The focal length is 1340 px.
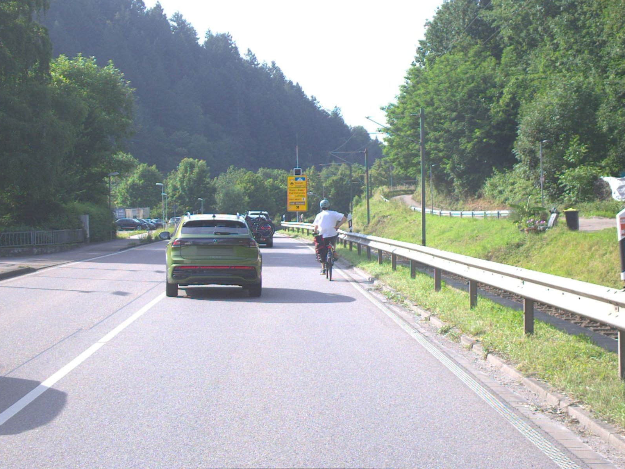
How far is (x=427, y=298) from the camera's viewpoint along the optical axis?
2177 centimetres

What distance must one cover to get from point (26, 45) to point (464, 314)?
37190 millimetres

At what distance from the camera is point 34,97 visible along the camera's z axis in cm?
5066

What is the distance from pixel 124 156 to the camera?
71687mm

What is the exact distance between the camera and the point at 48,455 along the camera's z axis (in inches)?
327

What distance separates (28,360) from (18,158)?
3748 cm

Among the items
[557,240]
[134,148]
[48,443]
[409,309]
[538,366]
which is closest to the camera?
[48,443]

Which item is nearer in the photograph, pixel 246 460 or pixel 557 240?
pixel 246 460

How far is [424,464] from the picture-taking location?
8.14m

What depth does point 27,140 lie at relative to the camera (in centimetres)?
4953

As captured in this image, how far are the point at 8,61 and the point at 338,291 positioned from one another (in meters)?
28.3

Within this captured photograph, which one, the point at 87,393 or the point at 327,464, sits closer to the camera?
the point at 327,464

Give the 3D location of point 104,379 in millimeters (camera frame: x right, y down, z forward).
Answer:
(-1871, 1291, 11993)

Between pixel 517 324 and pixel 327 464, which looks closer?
pixel 327 464

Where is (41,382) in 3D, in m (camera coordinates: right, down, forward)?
(-2.43, 1.32, 11.97)

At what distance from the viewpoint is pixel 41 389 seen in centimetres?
1143

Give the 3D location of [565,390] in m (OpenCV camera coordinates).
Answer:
(2.05, 1.25, 10.87)

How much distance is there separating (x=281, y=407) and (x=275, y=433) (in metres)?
1.30

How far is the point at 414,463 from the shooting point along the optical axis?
8159 millimetres

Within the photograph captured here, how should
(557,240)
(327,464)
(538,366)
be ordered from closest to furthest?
1. (327,464)
2. (538,366)
3. (557,240)

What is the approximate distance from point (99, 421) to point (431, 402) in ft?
9.02

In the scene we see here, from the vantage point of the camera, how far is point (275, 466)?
809 cm

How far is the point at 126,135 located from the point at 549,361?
61326 millimetres
